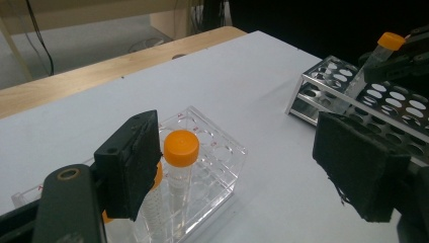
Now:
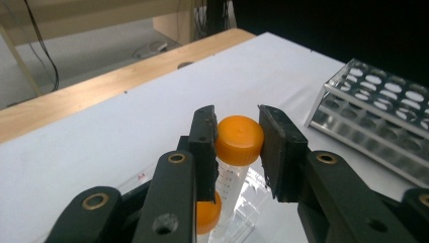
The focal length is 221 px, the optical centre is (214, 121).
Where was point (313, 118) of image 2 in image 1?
[292, 106]
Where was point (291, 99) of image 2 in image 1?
[276, 90]
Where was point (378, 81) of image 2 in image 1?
[350, 74]
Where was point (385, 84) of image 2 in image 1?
[355, 76]
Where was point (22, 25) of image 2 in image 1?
[19, 15]
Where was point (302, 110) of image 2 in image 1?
[284, 100]
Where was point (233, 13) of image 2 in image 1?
[229, 13]
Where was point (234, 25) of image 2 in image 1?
[229, 24]
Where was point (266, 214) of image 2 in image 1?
[245, 183]
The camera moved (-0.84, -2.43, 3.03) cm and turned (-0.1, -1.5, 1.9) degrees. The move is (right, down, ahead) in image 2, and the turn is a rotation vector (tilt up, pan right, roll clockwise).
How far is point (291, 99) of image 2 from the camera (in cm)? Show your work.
In image 1: (276, 90)
Lens distortion: small
Without the rotation = (276, 90) rotated by (0.1, 1.5, -1.9) degrees = (281, 87)
Disparity in y = 87 − 99 = -12 px
Pixels from centre = 87 − 121 = -34 px
Depth = (focal length × move down − pixels from centre × move ahead) / disparity = (221 × (-2.43) − (-34) × 3.03) / (-12) = (-537.03 − (-103.02)) / (-12) = -434.01 / (-12) = 36.2 cm
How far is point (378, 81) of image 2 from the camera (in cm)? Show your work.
In image 1: (350, 74)
Lens distortion: small
Without the rotation = (350, 74) rotated by (0.1, 1.5, -1.9) degrees = (356, 68)
Disparity in x = 356 − 378 = -22 px
Pixels from centre = 356 − 214 = 142 px
Depth = (focal length × move right − pixels from centre × move ahead) / disparity = (221 × (-0.84) − 142 × 3.03) / (-22) = (-185.64 − 430.26) / (-22) = -615.9 / (-22) = 28.0 cm
